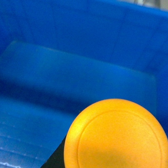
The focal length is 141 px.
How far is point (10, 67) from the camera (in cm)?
34.6
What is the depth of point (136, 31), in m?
0.26
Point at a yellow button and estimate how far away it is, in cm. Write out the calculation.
Location: (118, 136)
Edges: (67, 133), (165, 133)
Apparent size = 165 - 67 = 98 px
Actual size ≈ 4.6 cm
Distance = focal length × actual size / apparent size = 141 × 4.6 / 98 = 6.6 cm
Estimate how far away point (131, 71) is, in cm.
36.0
